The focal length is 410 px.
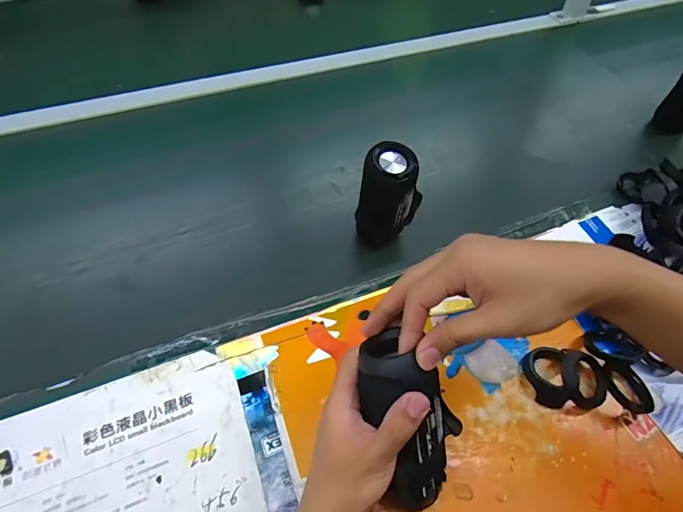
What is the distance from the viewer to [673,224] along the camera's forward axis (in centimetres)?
50.8

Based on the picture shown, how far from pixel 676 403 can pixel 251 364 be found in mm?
476

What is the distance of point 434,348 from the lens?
11.77 inches

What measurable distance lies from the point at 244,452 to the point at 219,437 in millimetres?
31

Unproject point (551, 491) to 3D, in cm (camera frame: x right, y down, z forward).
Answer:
(20.8, 23.2, 39.5)

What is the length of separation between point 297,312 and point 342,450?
213 millimetres

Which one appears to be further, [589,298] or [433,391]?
[433,391]

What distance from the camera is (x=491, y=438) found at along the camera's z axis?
422 millimetres

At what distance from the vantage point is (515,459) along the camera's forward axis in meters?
0.411

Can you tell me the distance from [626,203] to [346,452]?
0.563 meters

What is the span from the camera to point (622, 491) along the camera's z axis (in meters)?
0.392

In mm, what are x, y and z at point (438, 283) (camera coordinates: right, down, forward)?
(71, 20, 296)

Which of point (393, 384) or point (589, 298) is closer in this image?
point (589, 298)

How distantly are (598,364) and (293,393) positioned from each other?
34.1 centimetres

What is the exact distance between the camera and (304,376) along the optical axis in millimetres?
466

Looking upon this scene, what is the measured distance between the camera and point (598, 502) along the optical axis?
1.268ft

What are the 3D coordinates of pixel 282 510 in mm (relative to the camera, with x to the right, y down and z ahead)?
(-54, 239, 391)

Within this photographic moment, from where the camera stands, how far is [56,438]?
433 millimetres

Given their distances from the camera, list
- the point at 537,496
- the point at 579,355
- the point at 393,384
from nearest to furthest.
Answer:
the point at 393,384 < the point at 537,496 < the point at 579,355

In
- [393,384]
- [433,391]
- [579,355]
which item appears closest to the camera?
[393,384]

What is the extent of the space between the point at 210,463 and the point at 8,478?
189 mm

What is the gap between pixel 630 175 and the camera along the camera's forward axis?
625 millimetres

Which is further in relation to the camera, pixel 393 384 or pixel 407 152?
pixel 407 152
